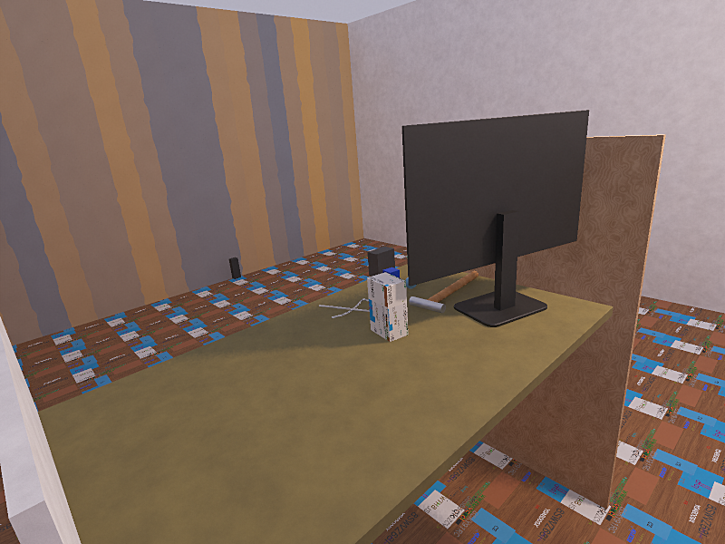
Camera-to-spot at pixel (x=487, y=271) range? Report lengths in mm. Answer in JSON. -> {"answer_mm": 1689}
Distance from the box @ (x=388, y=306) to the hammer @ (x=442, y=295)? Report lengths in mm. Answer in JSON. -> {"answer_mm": 300}
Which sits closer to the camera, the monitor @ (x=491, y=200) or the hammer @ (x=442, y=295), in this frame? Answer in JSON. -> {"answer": "monitor"}
